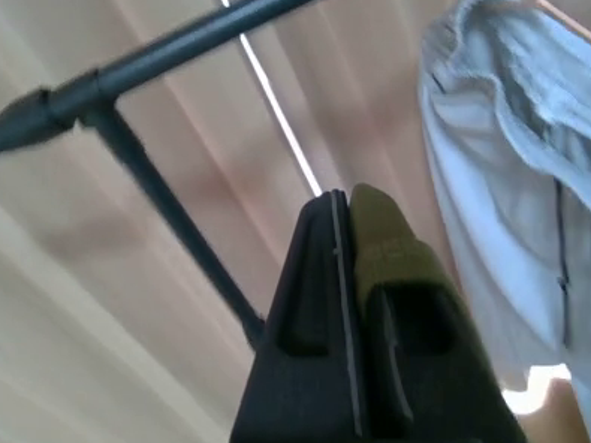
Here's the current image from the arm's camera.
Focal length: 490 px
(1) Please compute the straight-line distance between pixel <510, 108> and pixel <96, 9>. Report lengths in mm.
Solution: Just about 502 mm.
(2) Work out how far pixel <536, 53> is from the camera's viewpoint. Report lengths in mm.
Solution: Close to 377 mm.
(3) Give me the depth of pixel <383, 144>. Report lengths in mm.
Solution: Maybe 744 mm.
